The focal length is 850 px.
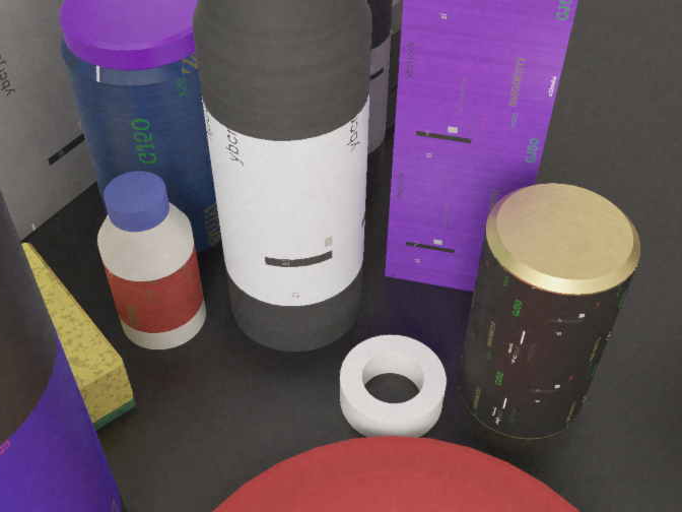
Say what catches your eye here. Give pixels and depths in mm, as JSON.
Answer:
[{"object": "bottle", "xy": [150, 262], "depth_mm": 421}, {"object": "can", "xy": [544, 307], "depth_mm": 354}, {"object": "jar", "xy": [143, 100], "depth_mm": 423}]

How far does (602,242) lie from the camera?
359 millimetres

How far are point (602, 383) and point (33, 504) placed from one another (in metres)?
0.299

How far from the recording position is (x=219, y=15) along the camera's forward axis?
0.333 metres

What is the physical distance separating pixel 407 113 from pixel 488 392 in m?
0.142

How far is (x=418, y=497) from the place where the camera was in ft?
1.313

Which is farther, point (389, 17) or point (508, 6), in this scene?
point (389, 17)

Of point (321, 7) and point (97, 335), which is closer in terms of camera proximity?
point (321, 7)

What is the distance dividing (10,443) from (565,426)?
277 millimetres

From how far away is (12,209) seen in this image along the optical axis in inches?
19.99

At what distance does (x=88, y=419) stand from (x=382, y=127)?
27.2 centimetres

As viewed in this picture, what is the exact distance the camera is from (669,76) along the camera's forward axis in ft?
2.122

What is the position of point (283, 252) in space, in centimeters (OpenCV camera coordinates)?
(-2.8, -0.2, 41.0)

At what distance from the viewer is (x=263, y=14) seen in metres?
0.325

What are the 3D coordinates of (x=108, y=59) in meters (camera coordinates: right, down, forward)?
(-0.113, -0.095, 0.410)

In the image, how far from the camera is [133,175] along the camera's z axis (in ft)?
1.387

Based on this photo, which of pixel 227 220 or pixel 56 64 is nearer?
pixel 227 220

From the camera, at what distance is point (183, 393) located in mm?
451
